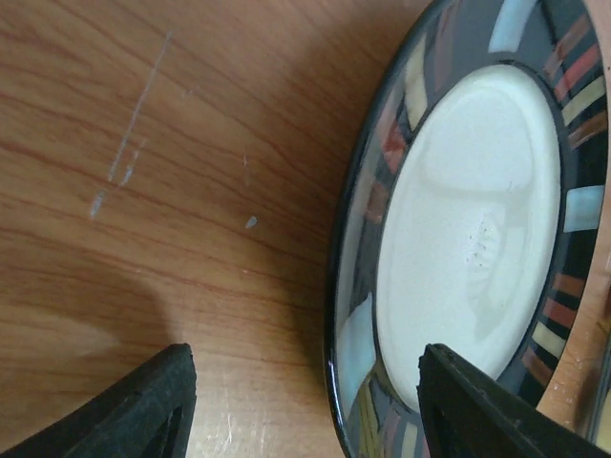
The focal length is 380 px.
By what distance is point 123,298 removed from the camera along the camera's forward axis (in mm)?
89

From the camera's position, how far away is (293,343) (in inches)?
4.90

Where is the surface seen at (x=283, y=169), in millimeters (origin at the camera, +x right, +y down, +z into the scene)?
(-6, -18, 111)

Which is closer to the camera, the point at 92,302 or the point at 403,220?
the point at 92,302

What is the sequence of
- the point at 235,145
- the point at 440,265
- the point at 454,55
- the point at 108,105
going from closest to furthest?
the point at 108,105 < the point at 235,145 < the point at 454,55 < the point at 440,265

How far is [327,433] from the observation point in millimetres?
143

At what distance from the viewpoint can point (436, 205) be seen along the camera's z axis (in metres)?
0.148

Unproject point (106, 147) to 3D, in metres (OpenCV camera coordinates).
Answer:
(-0.043, -0.018, 0.082)

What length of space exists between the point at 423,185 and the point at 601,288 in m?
0.354

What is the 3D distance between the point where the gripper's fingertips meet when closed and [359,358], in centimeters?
2.8

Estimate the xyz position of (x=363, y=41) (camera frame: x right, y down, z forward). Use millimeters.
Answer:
(20, -62, 123)

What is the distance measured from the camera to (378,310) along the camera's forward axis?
0.431 feet

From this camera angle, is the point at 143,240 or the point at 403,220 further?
the point at 403,220

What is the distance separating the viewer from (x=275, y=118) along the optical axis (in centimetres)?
10.7

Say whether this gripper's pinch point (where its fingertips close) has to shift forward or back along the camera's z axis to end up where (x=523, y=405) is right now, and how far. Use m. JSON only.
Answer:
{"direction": "back", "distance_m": 0.033}

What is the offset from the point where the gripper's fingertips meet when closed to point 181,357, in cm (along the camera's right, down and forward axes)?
(-2.9, -0.5, -0.8)

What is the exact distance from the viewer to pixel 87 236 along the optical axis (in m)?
0.082

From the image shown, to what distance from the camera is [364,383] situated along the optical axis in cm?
12.0

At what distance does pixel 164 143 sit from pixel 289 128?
37 mm

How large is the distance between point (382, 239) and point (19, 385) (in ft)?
0.336

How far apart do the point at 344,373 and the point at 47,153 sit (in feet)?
0.297

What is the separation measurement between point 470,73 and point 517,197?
8.4 cm

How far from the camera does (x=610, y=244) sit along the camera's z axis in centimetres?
36.2

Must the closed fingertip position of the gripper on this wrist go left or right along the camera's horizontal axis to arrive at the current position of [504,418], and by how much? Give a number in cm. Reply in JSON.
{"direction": "right", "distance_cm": 3.0}

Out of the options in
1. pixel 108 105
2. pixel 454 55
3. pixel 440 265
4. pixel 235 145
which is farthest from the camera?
pixel 440 265

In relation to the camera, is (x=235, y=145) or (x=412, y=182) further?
(x=412, y=182)

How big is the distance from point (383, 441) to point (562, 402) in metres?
0.317
